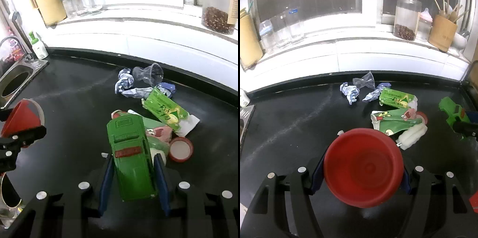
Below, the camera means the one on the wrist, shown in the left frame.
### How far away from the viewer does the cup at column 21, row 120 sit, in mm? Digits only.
135

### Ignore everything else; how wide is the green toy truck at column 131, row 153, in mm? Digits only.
30

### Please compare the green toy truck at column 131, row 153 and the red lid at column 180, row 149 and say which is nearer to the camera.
green toy truck

